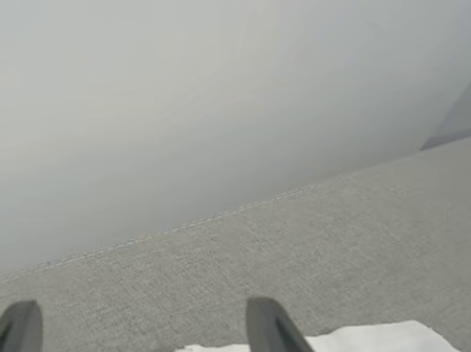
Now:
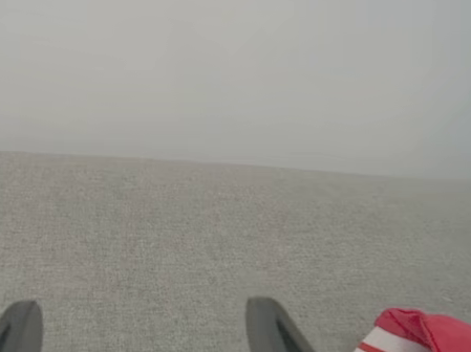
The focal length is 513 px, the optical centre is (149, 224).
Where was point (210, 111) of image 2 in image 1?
[17, 193]
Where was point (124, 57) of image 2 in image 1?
out of view
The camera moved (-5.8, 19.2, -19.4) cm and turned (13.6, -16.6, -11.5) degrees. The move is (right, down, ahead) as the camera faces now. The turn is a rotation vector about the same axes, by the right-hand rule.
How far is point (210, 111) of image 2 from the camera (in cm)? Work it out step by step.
Same point in image 1: (17, 193)
Lens distortion: small
Corrected for the turn = (17, 193) rotated by (-13.6, 16.6, 11.5) degrees = (164, 304)
Disparity in y = 304 - 111 = 193 px
Pixels from centre = 304 - 224 = 80 px
Depth = (focal length · move down - pixels from centre · move ahead) / disparity = (513 · 19.2 - 80 · (-19.4)) / 193 = (9849.6 - (-1552)) / 193 = 11401.6 / 193 = 59.1 cm
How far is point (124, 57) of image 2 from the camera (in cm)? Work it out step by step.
Same point in image 1: out of view, so can't triangulate
Estimated depth ≈ 54.2 cm
